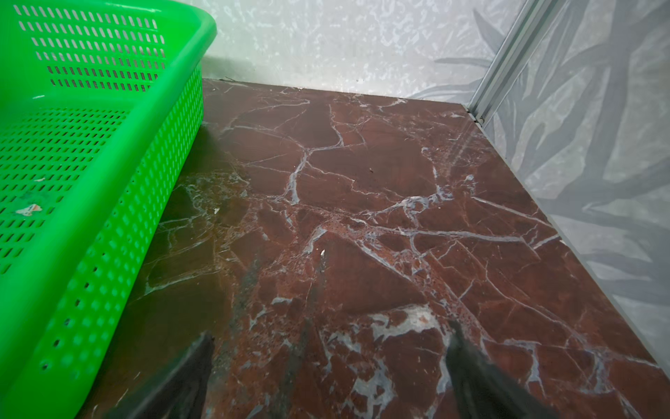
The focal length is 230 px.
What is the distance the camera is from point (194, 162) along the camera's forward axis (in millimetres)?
245

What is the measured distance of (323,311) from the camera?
0.170 meters

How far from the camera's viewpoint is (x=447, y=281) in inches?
7.67

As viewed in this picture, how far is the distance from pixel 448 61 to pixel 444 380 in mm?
435

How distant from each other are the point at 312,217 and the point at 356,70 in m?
0.297

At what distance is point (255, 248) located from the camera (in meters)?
0.193

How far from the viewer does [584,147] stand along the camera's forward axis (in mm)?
289

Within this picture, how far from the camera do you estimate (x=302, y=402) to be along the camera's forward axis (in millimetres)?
137

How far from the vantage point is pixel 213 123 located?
290 mm

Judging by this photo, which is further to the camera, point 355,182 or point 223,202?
point 355,182

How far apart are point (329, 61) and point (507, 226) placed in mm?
338

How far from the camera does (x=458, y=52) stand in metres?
0.385

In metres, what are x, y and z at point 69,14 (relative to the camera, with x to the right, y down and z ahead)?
(-0.242, -0.174, 0.222)

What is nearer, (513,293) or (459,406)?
(459,406)

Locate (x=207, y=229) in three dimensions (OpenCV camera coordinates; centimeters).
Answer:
(-10.1, 1.5, 19.9)

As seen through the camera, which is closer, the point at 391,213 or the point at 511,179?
the point at 391,213

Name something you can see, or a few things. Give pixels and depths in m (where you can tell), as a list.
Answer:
- green basket (202, 32): 0.206 m
- small scrap (29, 210)

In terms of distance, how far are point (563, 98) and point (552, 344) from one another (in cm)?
30.9
